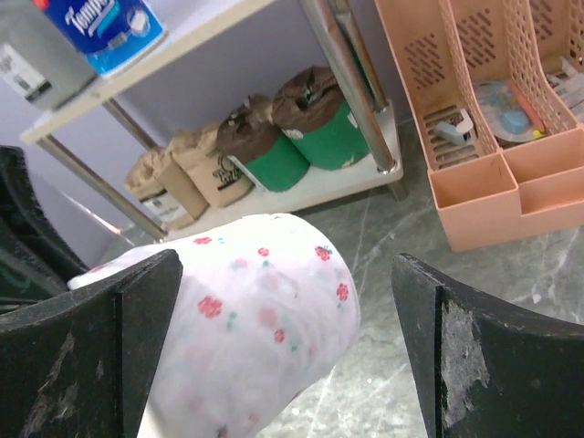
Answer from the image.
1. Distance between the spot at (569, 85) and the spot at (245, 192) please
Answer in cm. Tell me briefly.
Roughly 53.2 centimetres.
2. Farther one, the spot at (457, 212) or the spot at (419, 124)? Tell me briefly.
That would be the spot at (419, 124).
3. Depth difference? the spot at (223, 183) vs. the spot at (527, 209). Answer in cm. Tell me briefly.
Something like 20.9 centimetres.
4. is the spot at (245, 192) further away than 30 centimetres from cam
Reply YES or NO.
YES
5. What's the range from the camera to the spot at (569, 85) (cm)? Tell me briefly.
About 51.6 centimetres from the camera.
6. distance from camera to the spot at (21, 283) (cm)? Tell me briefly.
The spot at (21, 283) sits about 16.8 centimetres away.
